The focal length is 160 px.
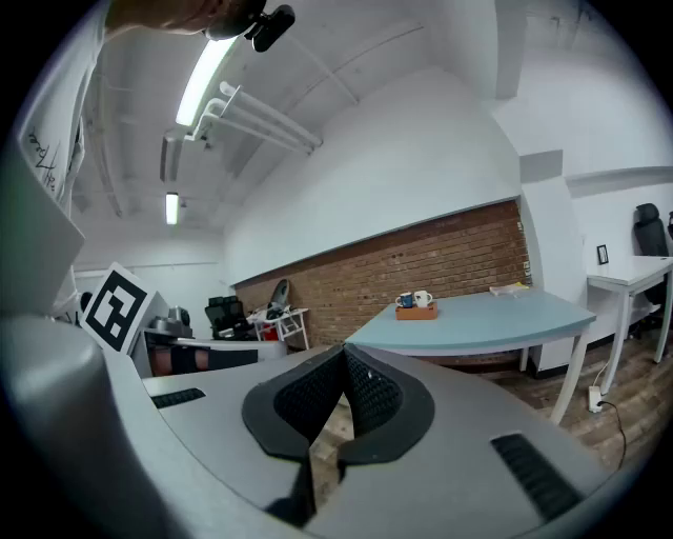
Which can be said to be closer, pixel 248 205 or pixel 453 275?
pixel 453 275

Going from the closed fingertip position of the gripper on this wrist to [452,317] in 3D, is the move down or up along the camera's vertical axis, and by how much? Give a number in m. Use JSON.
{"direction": "down", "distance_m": 0.212}

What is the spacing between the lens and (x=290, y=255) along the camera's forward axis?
6.748 feet

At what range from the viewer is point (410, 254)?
4.346 feet

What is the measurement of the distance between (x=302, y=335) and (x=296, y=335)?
0.170 meters

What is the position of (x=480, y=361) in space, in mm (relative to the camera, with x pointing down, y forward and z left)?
(772, 977, -1150)

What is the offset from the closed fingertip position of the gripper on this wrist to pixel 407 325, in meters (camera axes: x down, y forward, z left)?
(0.262, 0.725, -0.369)

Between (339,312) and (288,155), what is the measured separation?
234.3cm

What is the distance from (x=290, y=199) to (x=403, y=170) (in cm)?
148.5

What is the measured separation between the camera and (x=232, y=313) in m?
2.797

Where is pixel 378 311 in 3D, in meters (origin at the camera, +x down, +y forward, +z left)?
(0.411, 1.529, -0.349)

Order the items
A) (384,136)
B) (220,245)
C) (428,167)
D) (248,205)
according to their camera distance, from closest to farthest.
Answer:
1. (428,167)
2. (384,136)
3. (248,205)
4. (220,245)

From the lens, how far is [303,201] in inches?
73.62

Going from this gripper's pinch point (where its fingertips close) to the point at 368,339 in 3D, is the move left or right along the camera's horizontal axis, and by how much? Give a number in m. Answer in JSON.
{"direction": "right", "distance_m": 0.140}

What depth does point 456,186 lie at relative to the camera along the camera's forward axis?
948 mm

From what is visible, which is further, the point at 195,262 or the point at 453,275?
the point at 195,262

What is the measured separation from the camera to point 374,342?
2.390 ft

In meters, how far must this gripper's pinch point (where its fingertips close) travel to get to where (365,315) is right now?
1.581

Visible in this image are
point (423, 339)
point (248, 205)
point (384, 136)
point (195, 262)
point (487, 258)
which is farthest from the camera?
point (195, 262)

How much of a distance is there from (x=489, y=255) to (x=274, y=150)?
9.280ft

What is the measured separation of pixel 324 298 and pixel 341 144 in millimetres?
1794

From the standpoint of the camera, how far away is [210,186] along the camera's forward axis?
2212 millimetres

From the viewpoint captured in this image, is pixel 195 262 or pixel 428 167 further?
pixel 195 262

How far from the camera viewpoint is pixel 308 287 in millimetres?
2074

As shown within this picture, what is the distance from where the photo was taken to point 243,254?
9.859ft

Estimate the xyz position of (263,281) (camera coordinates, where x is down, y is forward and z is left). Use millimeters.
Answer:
(227, 2797, 1479)

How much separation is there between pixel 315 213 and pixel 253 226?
5.331 ft
